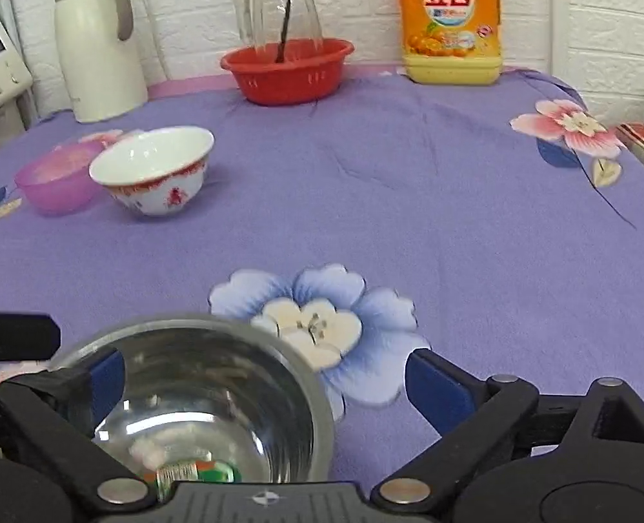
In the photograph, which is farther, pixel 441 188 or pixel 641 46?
pixel 641 46

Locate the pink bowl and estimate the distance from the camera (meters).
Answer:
(55,184), 0.388 meters

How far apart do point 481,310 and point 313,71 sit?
41.3 centimetres

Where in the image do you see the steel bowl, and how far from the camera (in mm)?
(217,388), 222 mm

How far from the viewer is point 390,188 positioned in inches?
15.67

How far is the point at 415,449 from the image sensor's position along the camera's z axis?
0.674ft

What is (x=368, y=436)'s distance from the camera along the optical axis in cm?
21.4

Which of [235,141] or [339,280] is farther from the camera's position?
[235,141]

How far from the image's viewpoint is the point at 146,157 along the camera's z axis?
0.426m

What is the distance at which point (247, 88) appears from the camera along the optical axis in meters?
0.605

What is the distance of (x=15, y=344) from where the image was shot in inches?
5.58

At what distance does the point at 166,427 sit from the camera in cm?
22.3

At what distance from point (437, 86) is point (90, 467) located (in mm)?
653

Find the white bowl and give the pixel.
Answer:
[155,168]

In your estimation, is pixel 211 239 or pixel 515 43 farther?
pixel 515 43

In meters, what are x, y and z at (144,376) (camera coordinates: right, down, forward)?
(-0.086, 0.058, 0.222)

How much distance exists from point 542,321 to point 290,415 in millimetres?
157

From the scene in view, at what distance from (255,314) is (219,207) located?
142mm

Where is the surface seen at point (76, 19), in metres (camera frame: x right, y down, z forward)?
(-0.357, -0.357, 0.580)

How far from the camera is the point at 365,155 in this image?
1.485 ft
